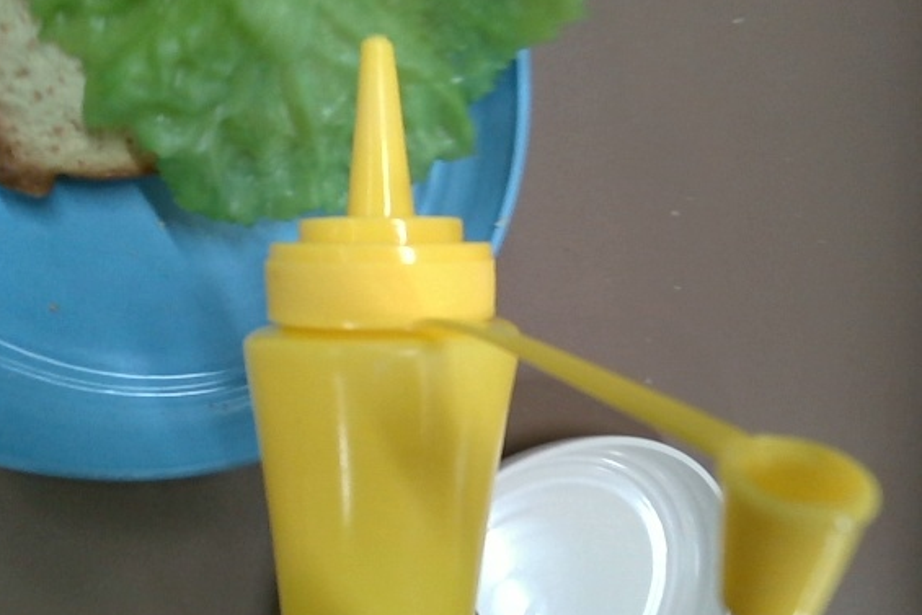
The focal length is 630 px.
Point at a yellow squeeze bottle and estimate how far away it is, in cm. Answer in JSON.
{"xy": [381, 411], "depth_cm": 8.6}
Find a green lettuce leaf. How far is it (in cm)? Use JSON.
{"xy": [229, 77], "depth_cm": 14.0}
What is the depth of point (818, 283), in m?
0.314
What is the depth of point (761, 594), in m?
0.083
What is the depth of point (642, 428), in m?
0.287
